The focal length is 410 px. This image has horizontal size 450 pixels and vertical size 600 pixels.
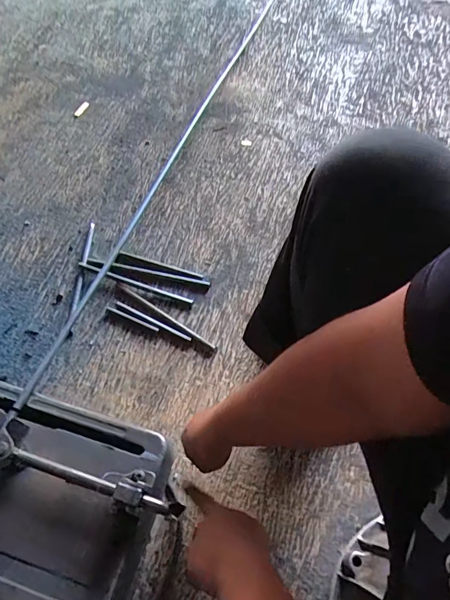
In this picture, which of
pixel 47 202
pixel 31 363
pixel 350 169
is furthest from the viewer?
pixel 47 202

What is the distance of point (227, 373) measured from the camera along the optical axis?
2.408ft

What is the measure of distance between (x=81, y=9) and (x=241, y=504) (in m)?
1.585

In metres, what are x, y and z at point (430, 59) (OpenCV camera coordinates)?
(0.638, -0.747, 1.267)

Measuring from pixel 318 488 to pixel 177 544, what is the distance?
0.751 ft

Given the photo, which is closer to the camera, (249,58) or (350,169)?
(350,169)

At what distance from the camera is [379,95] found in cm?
117.2

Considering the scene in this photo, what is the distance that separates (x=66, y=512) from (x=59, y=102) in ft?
3.355

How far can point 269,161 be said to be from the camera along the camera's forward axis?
1.008m

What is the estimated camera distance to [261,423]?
0.384 metres

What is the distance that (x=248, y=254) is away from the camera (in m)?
0.868

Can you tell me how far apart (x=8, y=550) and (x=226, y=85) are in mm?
1158

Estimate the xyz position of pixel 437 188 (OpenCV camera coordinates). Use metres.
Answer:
(0.172, -0.091, 0.330)

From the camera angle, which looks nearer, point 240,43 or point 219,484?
point 219,484

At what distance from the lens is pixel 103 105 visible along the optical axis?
44.25 inches

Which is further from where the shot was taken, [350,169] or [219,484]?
[219,484]

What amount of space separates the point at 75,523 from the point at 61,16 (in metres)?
1.521

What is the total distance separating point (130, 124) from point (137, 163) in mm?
138

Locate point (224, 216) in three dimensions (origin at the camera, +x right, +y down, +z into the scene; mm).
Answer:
(-2, -190, 921)

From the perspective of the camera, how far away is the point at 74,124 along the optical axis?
1064 millimetres

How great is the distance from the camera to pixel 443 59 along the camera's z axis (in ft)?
4.141

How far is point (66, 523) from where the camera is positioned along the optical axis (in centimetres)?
54.7

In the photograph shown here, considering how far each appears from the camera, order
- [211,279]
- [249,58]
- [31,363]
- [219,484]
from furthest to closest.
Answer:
1. [249,58]
2. [211,279]
3. [31,363]
4. [219,484]
